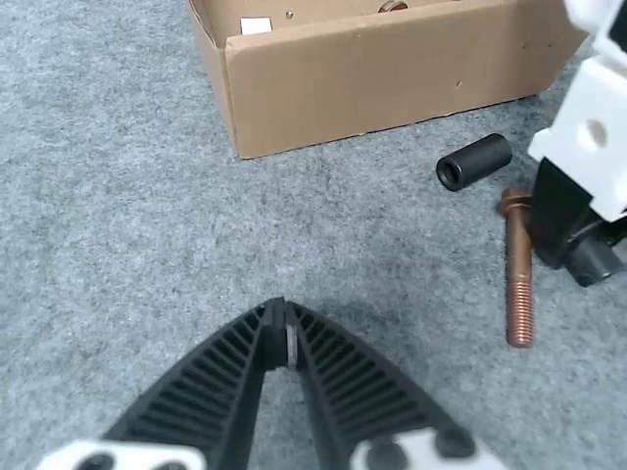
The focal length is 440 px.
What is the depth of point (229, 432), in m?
0.08
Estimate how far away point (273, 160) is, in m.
0.22
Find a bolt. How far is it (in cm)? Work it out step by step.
Location: (517, 268)
Edges: (514, 189), (522, 347)
Span in pixels = √((522 - 514)² + (347 - 189)²) = 158 px
Actual span ≈ 7.1 cm
Depth = focal length × actual span / span in pixels = 440 × 7.1 / 158 = 19.8 cm
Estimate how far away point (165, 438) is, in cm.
7.9
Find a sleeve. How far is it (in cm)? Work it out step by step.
Location: (473, 163)
Edges: (439, 180), (510, 144)
Span in pixels = √((510 - 439)² + (180 - 144)²) = 80 px
Actual span ≈ 3.7 cm
Depth = focal length × actual span / span in pixels = 440 × 3.7 / 80 = 20.4 cm
